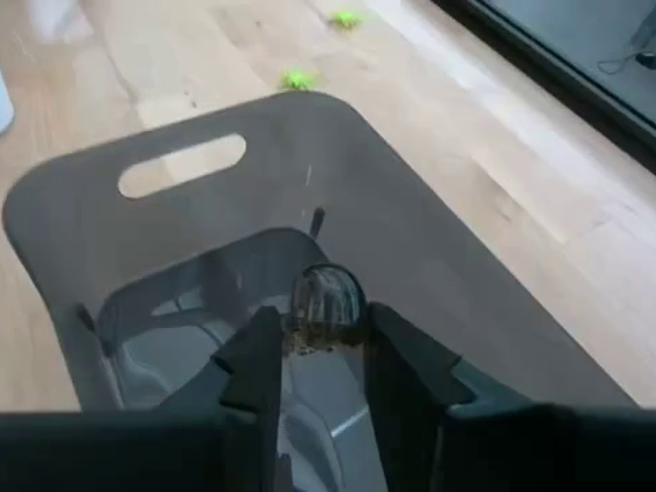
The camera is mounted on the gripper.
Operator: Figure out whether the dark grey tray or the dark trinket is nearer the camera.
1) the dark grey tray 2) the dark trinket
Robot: 2)
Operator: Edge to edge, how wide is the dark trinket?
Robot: 1.8 cm
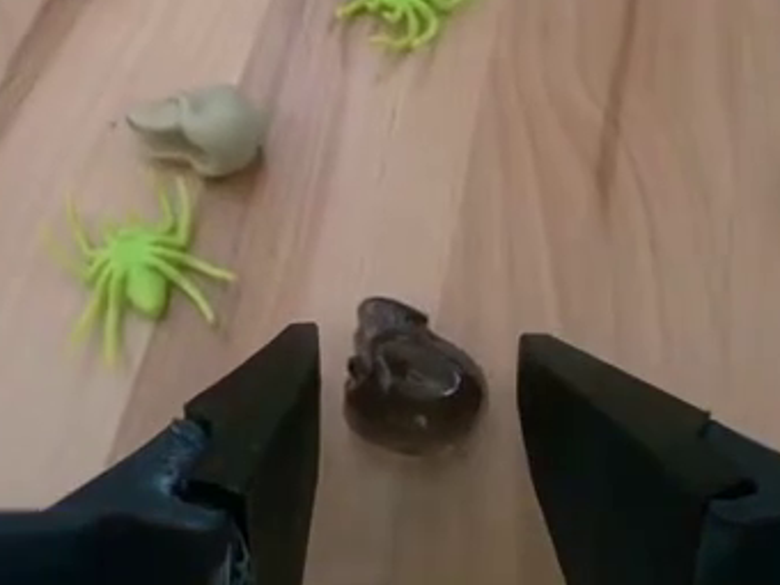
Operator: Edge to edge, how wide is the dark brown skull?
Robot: 2.2 cm
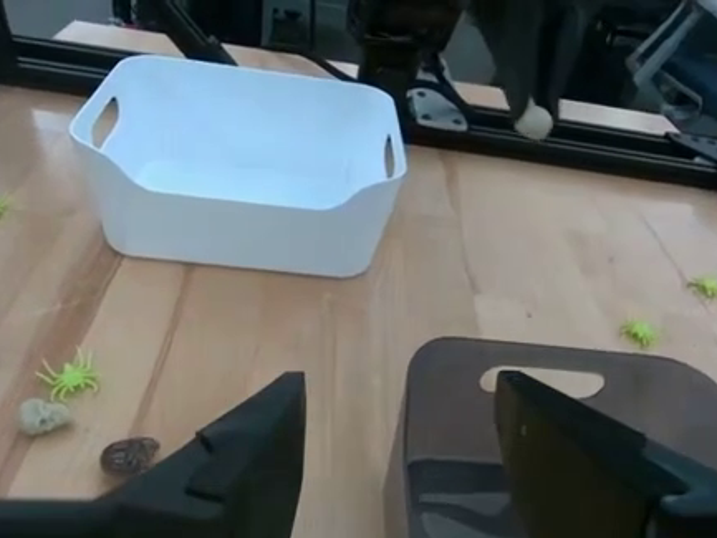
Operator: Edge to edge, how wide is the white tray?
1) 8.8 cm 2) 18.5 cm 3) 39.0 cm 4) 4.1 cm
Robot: 2)
